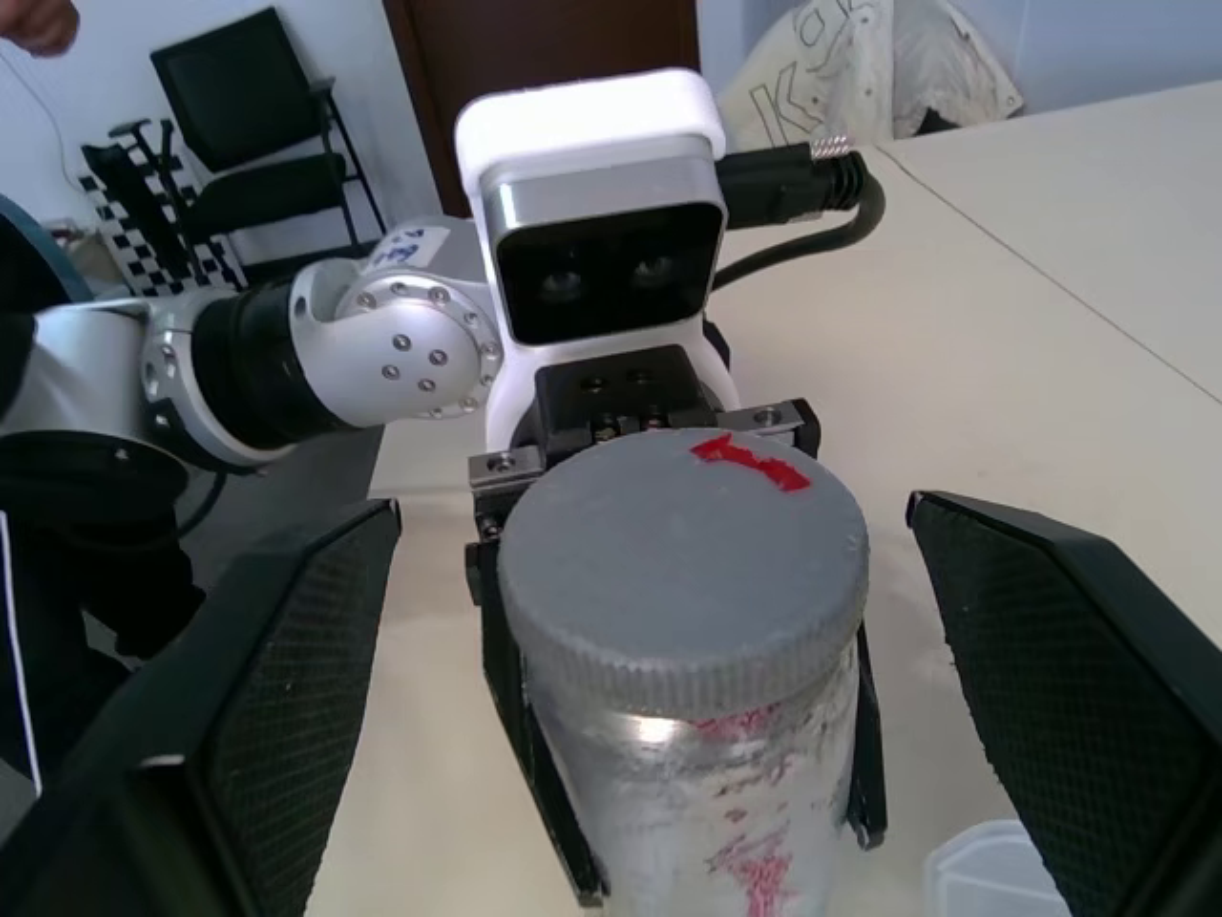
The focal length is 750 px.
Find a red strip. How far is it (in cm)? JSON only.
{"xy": [718, 449], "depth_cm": 10.4}
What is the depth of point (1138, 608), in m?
0.066
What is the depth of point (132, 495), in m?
0.266
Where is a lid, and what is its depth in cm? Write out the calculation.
Location: (684, 568)
Edges: (501, 574), (865, 574)
Size in pixels = 865 − 501 = 364 px
True size ≈ 4.2 cm
Distance = focal length × true size / size in pixels = 750 × 4.2 / 364 = 8.7 cm
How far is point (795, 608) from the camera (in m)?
0.080
